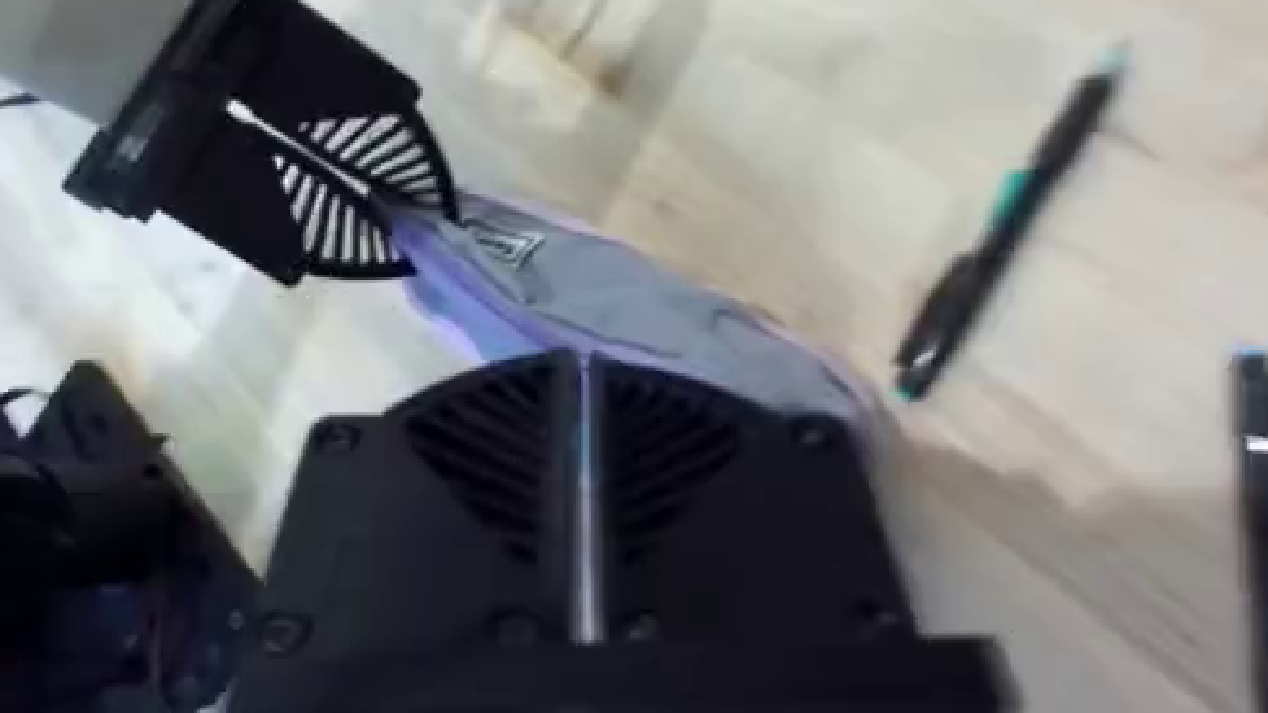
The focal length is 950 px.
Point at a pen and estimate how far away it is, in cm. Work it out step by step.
Position in the image: (947, 317)
Edges: (899, 391), (1117, 45)
Apparent size = sqrt((1117 - 899)^2 + (391 - 45)^2) = 409 px
Physical size: about 14.5 cm
Depth = focal length * physical size / apparent size = 950 * 14.5 / 409 = 33.7 cm
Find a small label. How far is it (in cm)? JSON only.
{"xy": [509, 245], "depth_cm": 36.1}
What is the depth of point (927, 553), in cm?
33.7
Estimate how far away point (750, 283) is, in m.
0.382
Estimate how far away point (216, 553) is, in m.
0.471
